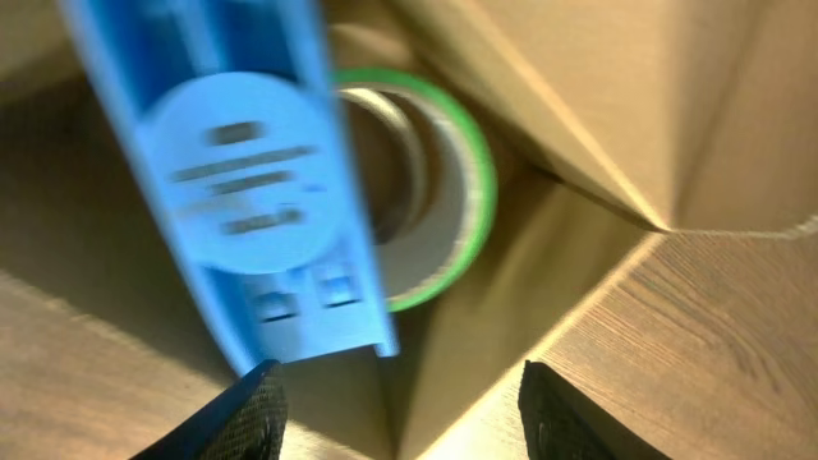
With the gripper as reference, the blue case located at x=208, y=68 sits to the left.
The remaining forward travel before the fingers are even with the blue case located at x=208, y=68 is 3.5 cm.
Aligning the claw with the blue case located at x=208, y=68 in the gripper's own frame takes 4.8 cm to the left and 6.5 cm up.
